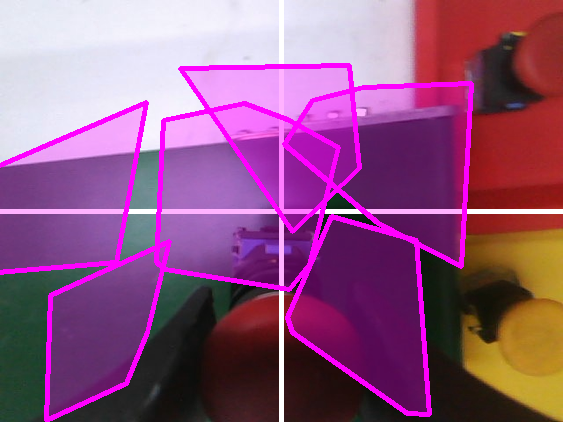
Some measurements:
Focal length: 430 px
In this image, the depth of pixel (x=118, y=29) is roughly 11.0 in.
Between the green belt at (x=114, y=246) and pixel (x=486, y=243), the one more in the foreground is the green belt at (x=114, y=246).
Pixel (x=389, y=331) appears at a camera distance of 3.4 in.
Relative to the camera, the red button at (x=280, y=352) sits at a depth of 3.4 in.
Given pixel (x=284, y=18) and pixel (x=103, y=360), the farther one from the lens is pixel (x=284, y=18).
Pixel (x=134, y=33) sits 10.9 in from the camera.
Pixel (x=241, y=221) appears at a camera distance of 8.4 in.
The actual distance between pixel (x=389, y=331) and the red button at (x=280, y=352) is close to 0.9 in.
